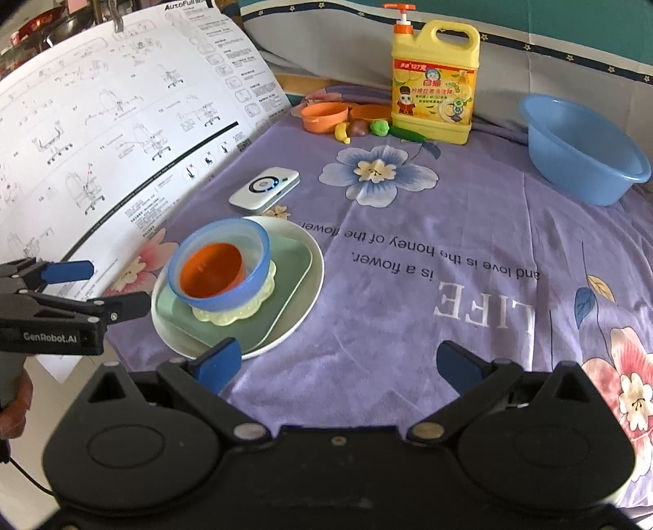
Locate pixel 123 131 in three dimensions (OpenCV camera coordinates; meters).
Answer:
(-0.372, -0.243, 0.391)

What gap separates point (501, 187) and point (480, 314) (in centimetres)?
23.8

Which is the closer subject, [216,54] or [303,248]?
[303,248]

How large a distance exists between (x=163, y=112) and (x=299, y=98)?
367 millimetres

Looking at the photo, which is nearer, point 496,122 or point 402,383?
point 402,383

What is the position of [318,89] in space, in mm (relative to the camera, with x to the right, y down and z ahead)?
(-46, -442, 647)

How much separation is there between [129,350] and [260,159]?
374mm

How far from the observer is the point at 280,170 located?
1.415ft

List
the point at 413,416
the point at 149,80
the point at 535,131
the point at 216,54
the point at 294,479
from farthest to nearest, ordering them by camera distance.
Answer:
the point at 216,54 → the point at 149,80 → the point at 535,131 → the point at 413,416 → the point at 294,479

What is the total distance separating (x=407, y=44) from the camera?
387 millimetres

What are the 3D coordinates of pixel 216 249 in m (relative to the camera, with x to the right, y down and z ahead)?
(-0.119, -0.021, 0.282)

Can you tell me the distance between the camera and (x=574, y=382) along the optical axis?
2.56 inches

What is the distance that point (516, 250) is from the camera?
1.033ft

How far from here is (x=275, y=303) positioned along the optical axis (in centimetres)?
27.3

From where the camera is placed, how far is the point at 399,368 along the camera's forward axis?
0.238 meters

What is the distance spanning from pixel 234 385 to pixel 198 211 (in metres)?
0.284

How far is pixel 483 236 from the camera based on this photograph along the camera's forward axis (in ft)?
1.096

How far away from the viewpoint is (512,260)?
0.303m

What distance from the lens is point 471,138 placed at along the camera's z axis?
1.654ft

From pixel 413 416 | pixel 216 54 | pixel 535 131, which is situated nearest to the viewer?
pixel 413 416

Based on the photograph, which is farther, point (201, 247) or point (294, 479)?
point (201, 247)

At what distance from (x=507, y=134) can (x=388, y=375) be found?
0.538m

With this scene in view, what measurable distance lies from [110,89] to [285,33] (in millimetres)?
429
